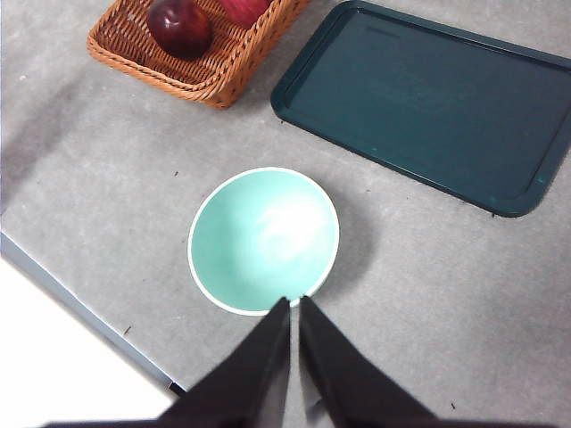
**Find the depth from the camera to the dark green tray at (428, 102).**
approx. 0.380 m

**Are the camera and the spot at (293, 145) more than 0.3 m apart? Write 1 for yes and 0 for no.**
1

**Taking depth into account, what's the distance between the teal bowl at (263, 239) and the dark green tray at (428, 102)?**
approx. 0.202 m

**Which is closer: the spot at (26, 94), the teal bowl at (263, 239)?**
the teal bowl at (263, 239)

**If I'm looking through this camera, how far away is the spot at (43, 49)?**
approx. 0.552 m

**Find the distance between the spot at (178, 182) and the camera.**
approx. 0.415 m

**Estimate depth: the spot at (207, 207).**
approx. 0.330 m

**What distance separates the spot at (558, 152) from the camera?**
approx. 0.332 m

